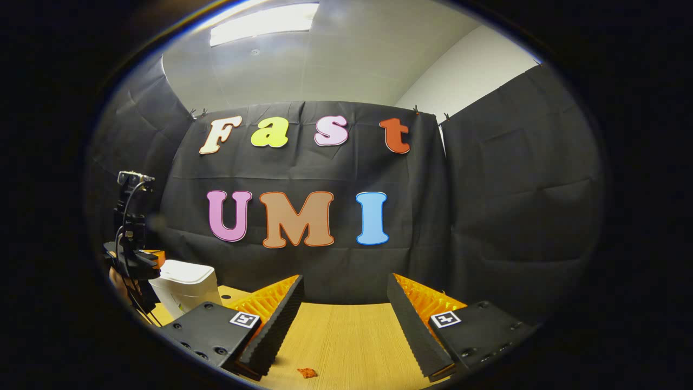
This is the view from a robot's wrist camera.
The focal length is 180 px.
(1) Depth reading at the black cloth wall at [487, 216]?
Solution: 61.0 cm.
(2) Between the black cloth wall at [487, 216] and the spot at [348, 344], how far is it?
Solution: 82.2 cm.
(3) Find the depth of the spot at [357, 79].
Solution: 169.4 cm.
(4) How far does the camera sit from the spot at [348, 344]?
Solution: 42.1 cm.
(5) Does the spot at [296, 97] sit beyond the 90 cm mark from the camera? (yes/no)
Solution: Yes.
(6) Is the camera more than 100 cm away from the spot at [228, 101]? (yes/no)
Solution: Yes.
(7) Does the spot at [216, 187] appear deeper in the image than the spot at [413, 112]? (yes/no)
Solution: No.
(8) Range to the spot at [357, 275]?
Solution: 79.6 cm.
